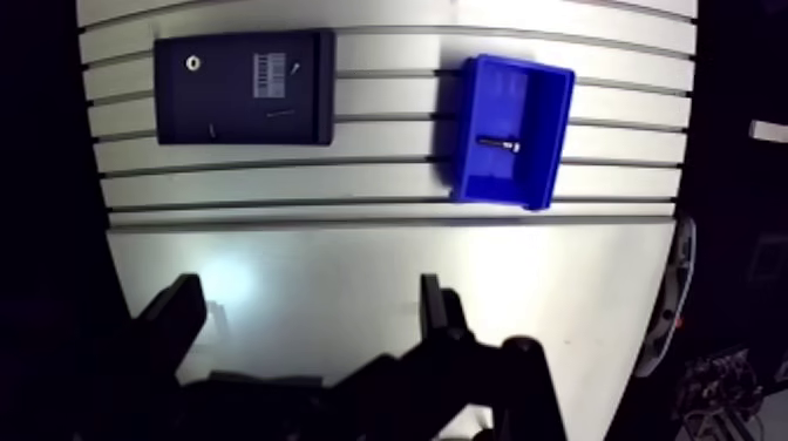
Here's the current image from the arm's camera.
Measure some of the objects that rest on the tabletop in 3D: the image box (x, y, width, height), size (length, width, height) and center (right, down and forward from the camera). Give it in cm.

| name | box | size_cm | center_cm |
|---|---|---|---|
| blue plastic bin | [453, 55, 122, 155] | [16.1, 11.1, 7.4] | [12.1, -9.4, 46.8] |

